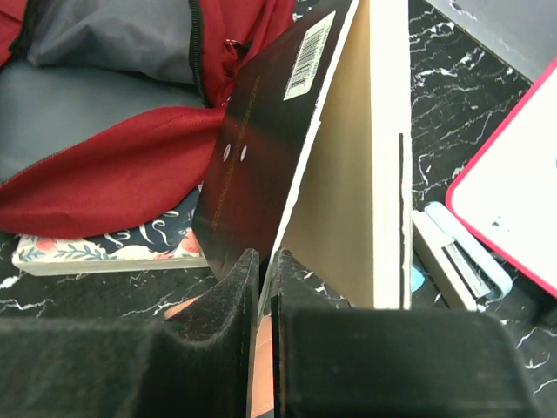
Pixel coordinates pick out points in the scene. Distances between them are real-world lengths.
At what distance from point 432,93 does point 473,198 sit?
6.71 inches

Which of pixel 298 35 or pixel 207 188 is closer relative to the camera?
pixel 298 35

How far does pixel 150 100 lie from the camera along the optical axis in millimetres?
399

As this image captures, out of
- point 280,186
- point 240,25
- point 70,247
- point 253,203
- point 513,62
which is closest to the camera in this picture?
point 280,186

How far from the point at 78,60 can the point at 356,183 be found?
0.387m

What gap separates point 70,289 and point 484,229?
1.258ft

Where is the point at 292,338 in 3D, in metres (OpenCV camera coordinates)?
(0.001, 0.011, 0.033)

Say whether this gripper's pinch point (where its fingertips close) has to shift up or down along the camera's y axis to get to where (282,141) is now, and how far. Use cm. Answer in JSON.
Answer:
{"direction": "up", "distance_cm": 4.8}

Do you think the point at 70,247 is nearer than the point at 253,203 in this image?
No

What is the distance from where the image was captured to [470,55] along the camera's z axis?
488 millimetres

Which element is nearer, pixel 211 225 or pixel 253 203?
pixel 253 203

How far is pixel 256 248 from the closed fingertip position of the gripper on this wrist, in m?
0.011

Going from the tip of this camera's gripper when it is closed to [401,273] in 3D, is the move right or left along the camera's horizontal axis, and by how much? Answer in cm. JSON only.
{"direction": "right", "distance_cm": 5.1}

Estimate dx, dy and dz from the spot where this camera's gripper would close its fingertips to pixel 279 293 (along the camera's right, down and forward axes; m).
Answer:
(0.005, 0.002, -0.054)

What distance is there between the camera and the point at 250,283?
10.6cm

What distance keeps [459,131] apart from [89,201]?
0.392 metres

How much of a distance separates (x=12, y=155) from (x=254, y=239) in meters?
0.317

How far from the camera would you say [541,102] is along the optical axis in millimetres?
312

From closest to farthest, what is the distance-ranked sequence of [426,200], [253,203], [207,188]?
[253,203], [207,188], [426,200]

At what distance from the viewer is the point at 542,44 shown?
45.8 cm

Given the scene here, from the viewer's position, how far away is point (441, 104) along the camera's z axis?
44.8 cm

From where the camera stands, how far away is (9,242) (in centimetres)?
36.6

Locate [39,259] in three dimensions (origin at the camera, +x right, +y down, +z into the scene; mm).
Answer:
(-206, 43, 326)

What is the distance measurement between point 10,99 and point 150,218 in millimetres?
212

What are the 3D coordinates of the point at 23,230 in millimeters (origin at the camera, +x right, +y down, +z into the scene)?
(-210, 18, 313)

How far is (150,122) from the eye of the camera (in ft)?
0.984

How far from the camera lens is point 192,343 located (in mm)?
42
